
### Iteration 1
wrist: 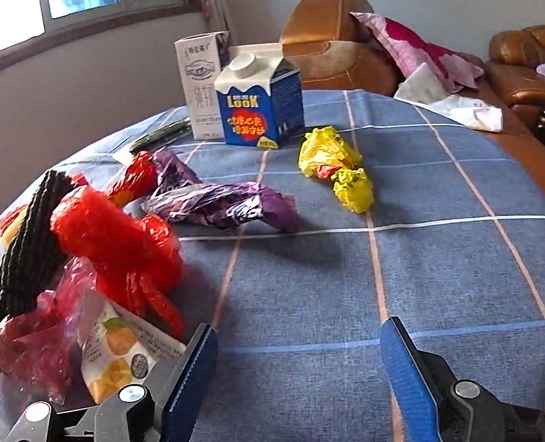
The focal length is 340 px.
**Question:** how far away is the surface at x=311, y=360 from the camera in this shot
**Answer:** 145 mm.

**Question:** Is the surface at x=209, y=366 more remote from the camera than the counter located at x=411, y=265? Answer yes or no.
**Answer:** No.

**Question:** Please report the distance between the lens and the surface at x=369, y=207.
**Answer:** 242 mm.


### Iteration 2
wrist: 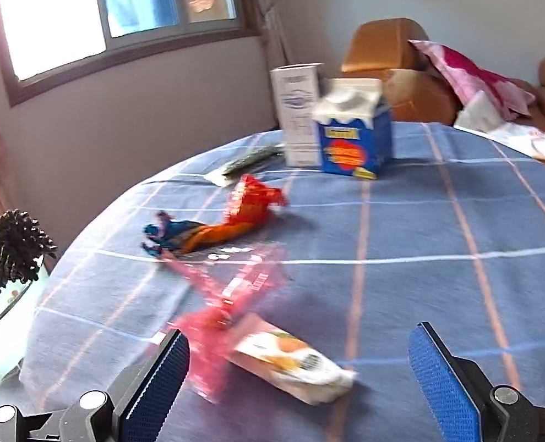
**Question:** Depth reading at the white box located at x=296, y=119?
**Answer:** 412 mm.

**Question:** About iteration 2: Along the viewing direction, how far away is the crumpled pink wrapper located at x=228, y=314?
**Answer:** 200 mm.

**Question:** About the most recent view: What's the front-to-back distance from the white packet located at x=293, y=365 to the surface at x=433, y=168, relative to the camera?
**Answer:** 213 mm.

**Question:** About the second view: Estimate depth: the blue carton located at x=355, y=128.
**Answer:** 359 mm.

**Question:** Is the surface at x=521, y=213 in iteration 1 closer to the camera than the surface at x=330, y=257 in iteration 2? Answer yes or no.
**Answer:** Yes.

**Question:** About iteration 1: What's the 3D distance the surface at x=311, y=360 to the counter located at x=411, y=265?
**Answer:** 83 mm.

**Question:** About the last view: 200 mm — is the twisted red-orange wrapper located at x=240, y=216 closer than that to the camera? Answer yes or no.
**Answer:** No.

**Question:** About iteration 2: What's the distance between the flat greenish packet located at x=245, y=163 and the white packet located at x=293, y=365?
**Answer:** 334 mm.

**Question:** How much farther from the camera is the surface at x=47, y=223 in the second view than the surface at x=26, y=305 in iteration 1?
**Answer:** 1047 mm.

